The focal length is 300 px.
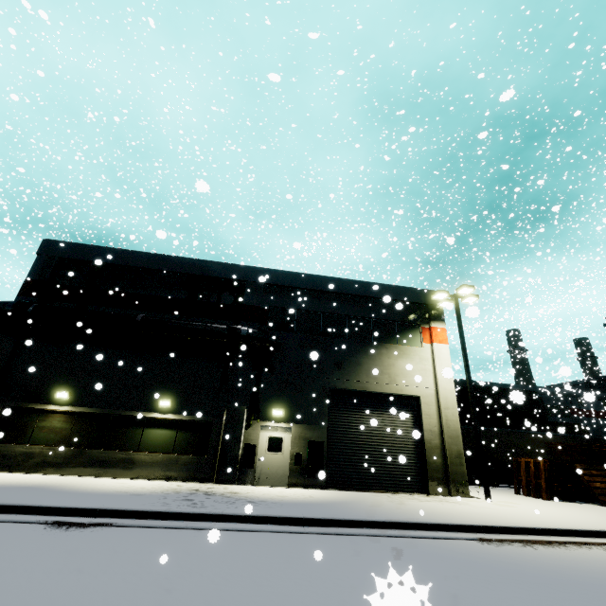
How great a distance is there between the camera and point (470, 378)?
15.1 metres

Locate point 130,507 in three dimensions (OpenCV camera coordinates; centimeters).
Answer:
(-423, 502, 741)

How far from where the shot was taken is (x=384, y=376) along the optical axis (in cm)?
1641

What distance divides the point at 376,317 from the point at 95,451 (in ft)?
49.7

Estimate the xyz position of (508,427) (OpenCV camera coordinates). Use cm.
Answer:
(1899, 1148, 2794)

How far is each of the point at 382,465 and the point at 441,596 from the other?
1091cm

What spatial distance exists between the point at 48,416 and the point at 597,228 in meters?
20.5

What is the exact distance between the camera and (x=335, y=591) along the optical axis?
4574mm

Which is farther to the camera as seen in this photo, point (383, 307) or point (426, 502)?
point (383, 307)

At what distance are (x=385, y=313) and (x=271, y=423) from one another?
8.93m

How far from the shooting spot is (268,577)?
4879 mm

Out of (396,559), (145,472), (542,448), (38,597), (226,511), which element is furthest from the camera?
(542,448)

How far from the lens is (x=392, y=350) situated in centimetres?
1708

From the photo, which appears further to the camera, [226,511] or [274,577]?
[226,511]

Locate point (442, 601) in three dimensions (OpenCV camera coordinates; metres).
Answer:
(2.06, 4.41, 4.47)

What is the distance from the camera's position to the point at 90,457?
13.0m

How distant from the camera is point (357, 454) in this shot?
48.8 ft

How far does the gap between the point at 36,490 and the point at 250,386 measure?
8.26 metres

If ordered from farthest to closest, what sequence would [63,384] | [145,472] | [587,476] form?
[587,476]
[63,384]
[145,472]

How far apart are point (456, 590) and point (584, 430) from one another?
3527cm

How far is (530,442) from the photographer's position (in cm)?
2289

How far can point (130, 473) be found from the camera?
12953mm

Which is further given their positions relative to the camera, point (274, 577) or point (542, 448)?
point (542, 448)
